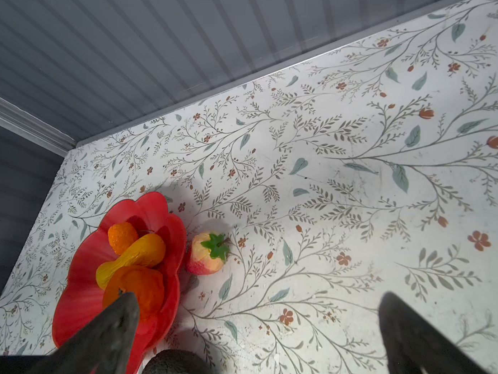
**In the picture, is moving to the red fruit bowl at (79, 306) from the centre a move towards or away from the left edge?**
Towards.

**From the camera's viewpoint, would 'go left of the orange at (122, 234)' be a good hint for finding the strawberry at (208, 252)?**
No.

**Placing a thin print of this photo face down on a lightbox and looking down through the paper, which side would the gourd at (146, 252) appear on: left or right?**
Right.

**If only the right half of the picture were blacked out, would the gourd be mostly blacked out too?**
No.

